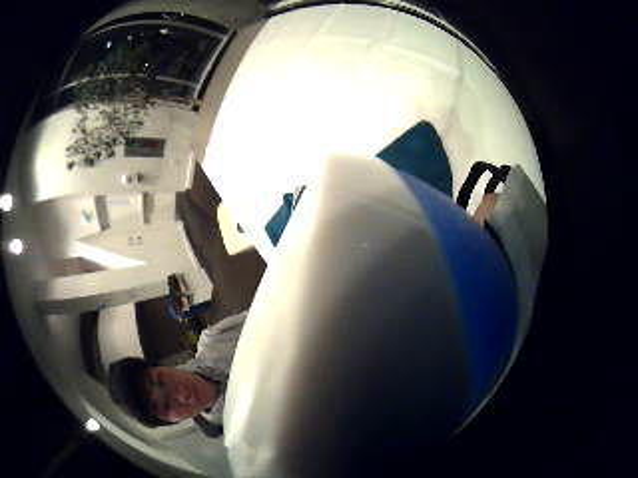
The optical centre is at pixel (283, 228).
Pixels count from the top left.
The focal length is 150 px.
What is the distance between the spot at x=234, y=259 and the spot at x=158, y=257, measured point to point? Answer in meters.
About 1.86 metres.
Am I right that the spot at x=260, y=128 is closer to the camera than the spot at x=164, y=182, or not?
Yes.
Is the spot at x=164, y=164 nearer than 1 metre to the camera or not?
No.
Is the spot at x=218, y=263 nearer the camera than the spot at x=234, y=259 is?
No.
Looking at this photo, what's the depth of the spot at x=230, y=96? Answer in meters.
About 0.50 metres.
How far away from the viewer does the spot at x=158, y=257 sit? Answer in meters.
About 2.37 metres.
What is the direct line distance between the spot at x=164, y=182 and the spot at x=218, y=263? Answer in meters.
About 1.92 metres.
